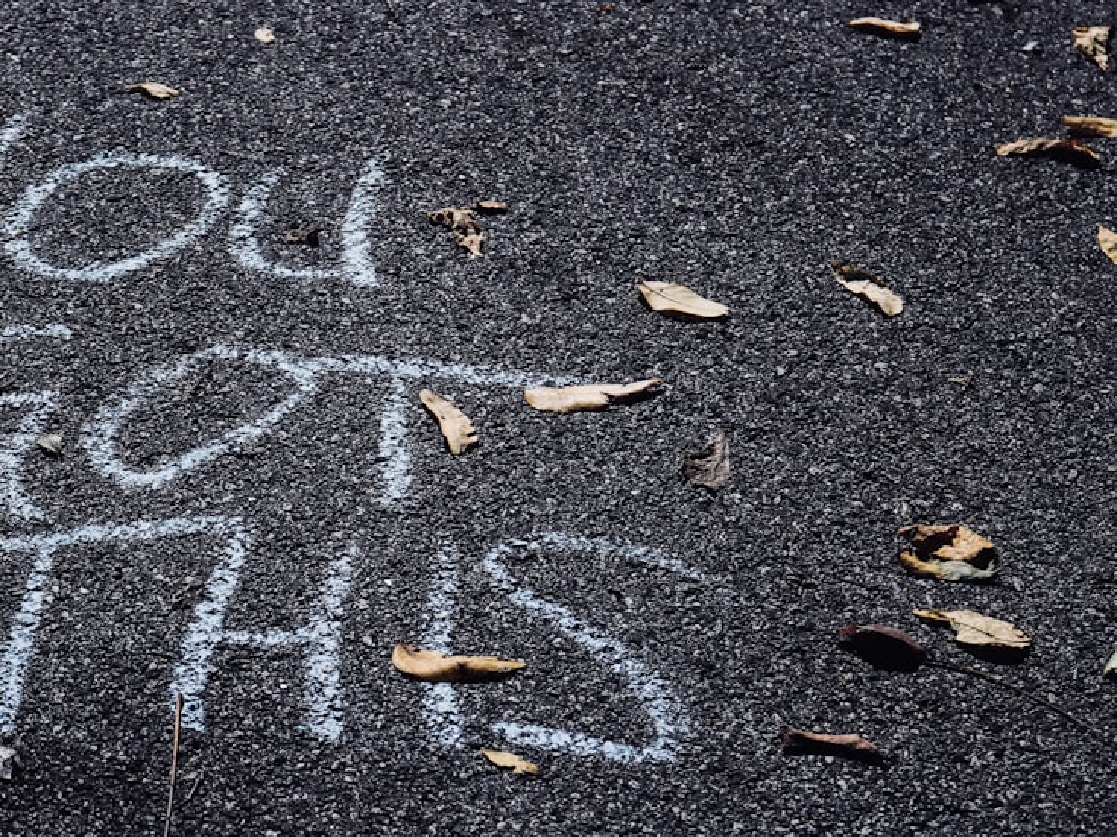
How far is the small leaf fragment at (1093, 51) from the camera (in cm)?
386.7
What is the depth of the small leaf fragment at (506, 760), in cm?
238.3
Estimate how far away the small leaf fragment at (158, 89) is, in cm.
357.4
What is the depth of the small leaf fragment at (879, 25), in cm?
385.7
